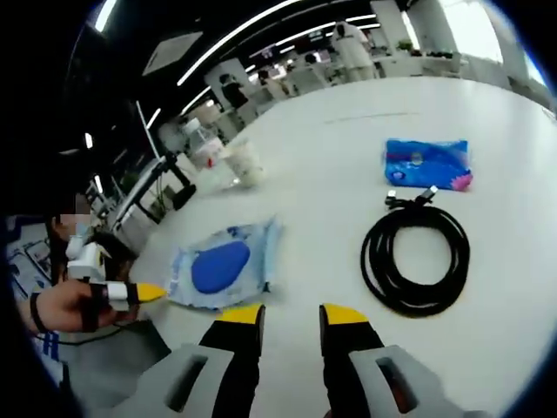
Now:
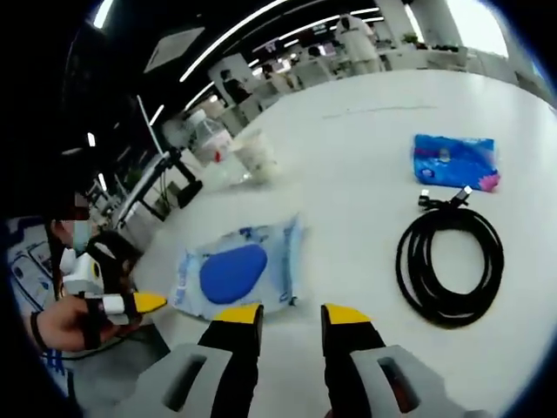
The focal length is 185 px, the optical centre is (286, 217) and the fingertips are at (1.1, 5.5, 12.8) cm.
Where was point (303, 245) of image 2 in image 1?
[280, 241]
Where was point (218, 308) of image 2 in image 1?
[205, 297]
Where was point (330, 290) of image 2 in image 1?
[302, 280]
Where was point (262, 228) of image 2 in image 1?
[246, 227]
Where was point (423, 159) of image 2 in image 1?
[395, 163]
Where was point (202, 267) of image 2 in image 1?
[193, 263]
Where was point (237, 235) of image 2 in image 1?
[224, 233]
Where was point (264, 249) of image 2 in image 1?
[247, 245]
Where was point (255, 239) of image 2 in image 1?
[240, 236]
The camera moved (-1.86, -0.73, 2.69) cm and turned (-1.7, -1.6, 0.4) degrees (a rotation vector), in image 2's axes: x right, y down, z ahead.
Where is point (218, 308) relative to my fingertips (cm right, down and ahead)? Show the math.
In image 1: (205, 297)
Lens distortion: significant, but it mostly cancels in the depth
Corrected for the turn = (205, 297) rotated by (1.7, 1.6, -0.4) degrees = (213, 290)
Parallax in y = 290 − 308 = -18 px
Pixels from centre = 290 − 217 = 73 px
Depth = (focal length × move down − pixels from centre × move ahead) ÷ parallax = (185 × (-0.73) − 73 × 2.69) ÷ (-18) = (-135.05 − 196.37) ÷ (-18) = -331.42 ÷ (-18) = 18.4 cm
Right of the camera ≈ -8.0 cm
Down from the camera ≈ 10.5 cm
From the fingertips = (right, down, depth) − fingertips = (-8.0, 10.5, 18.4) − (1.1, 5.5, 12.8) = (-9.1, 5.0, 5.6) cm
Would the fingertips close on that exact spot? no
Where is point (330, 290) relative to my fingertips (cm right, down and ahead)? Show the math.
In image 1: (302, 280)
Lens distortion: too large to triangulate
Depth ≈ 15.2 cm
Right of the camera ≈ 3.9 cm
Down from the camera ≈ 6.5 cm
From the fingertips = (right, down, depth) − fingertips = (3.9, 6.5, 15.2) − (1.1, 5.5, 12.8) = (2.8, 1.0, 2.4) cm
Would the fingertips close on that exact spot? no
